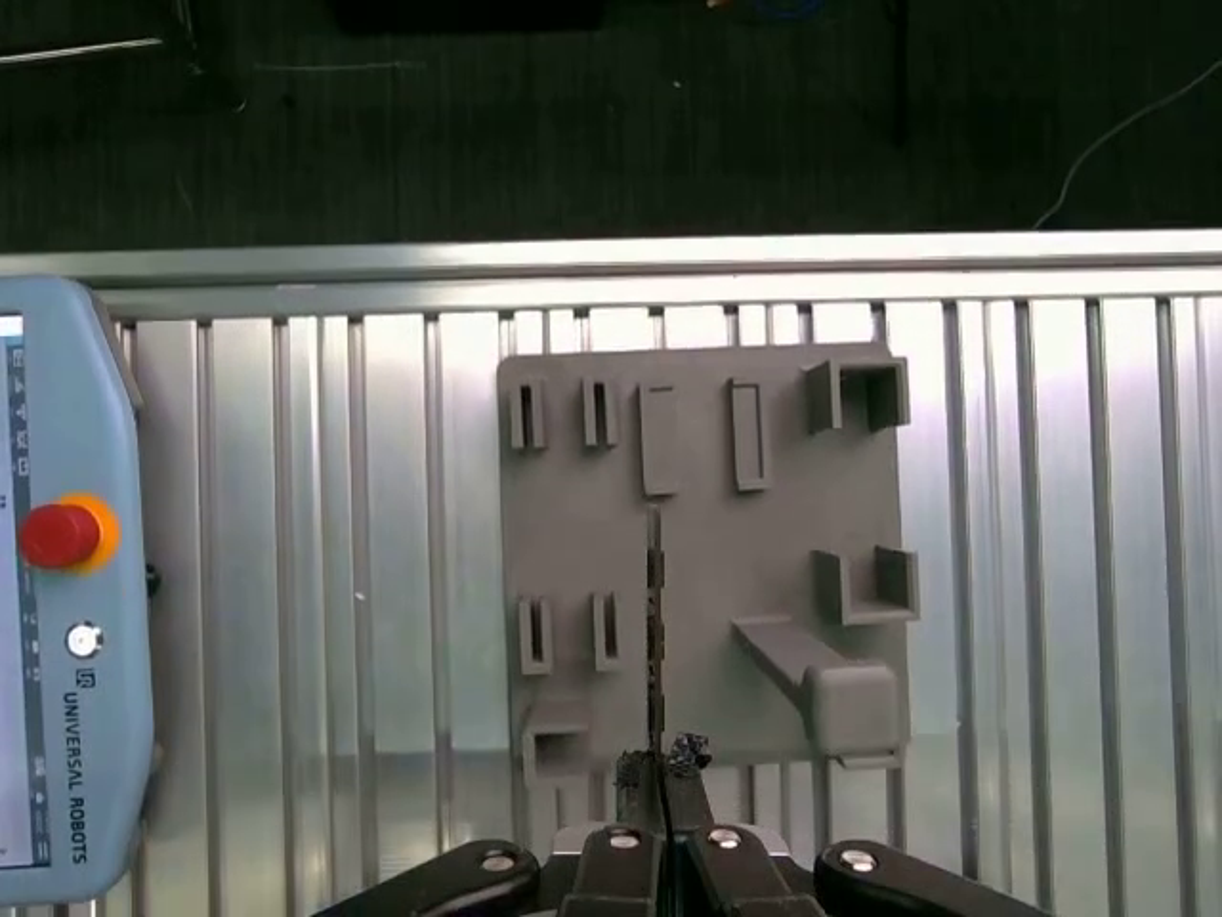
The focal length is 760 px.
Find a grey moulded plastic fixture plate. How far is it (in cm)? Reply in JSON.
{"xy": [760, 447], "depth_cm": 38.3}
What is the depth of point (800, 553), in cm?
39.3
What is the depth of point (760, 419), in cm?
38.2
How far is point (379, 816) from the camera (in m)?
0.391
